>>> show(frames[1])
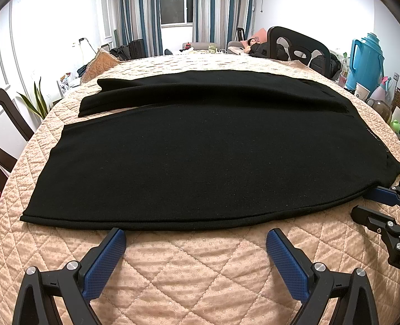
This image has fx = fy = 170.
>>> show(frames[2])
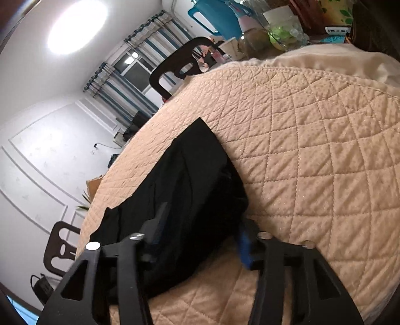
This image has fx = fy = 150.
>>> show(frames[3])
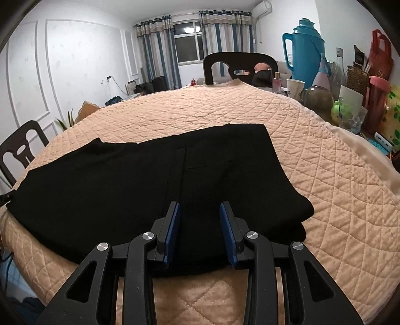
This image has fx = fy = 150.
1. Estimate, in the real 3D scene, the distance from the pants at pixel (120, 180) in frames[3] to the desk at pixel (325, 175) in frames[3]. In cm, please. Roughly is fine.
I'd say 26 cm.
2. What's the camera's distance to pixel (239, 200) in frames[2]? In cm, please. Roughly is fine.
Approximately 11 cm.
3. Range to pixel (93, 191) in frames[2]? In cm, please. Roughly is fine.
Approximately 75 cm.
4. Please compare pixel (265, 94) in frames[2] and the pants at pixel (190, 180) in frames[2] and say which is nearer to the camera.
That's the pants at pixel (190, 180) in frames[2].
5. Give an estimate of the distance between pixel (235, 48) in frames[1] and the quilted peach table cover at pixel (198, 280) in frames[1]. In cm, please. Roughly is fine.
About 360 cm.
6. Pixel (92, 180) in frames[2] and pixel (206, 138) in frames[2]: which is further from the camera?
Pixel (92, 180) in frames[2] is further.
